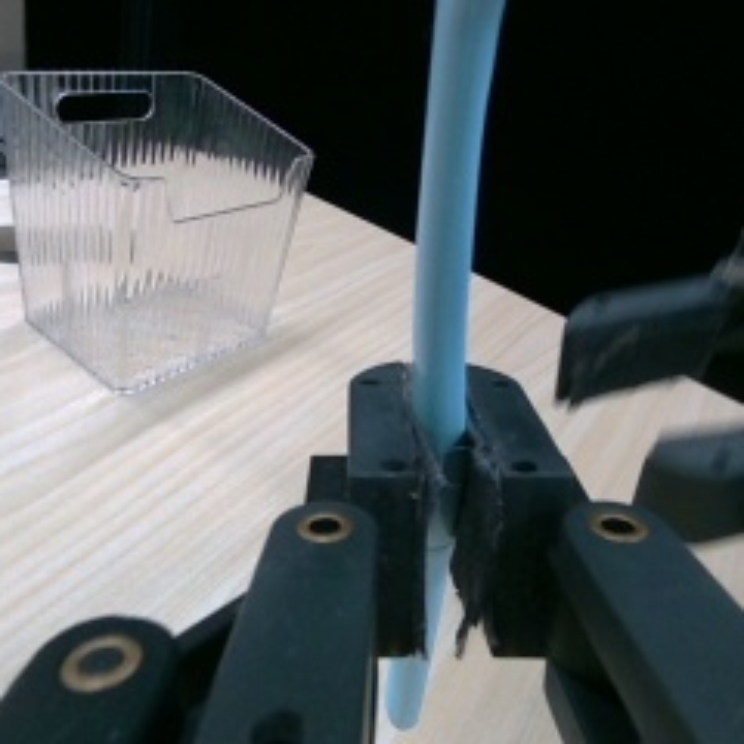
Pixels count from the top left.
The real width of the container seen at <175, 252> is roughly 5 inches.
